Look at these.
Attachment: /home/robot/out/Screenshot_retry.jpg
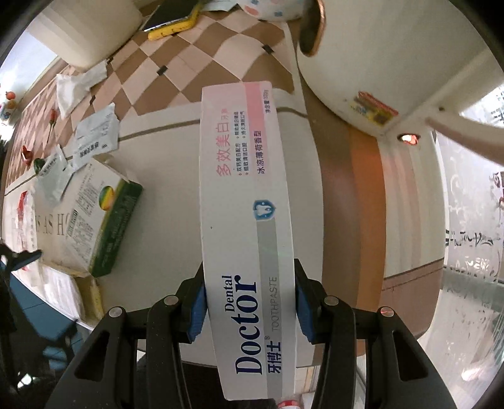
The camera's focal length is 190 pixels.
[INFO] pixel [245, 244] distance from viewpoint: 9.4 centimeters.
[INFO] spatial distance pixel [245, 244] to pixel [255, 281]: 1.9 centimeters.
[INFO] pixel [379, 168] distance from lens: 13.3 centimeters.
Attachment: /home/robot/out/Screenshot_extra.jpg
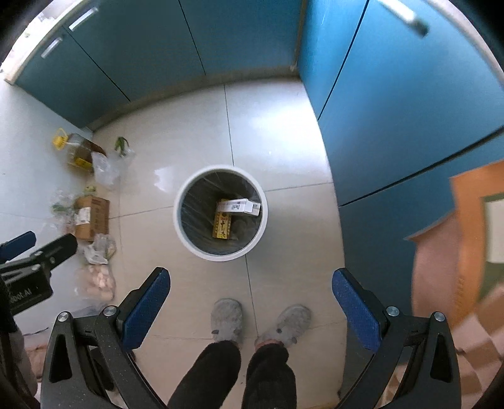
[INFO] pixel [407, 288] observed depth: 26.5 centimeters.
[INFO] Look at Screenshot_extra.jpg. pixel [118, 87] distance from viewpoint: 60.5 centimeters.
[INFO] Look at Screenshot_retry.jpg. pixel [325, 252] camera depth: 13.4 centimeters.
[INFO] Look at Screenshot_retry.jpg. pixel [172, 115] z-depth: 16.4 centimeters.
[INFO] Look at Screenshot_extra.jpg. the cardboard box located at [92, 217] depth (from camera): 66.0 centimeters.
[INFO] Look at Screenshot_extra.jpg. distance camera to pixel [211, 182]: 55.1 centimeters.
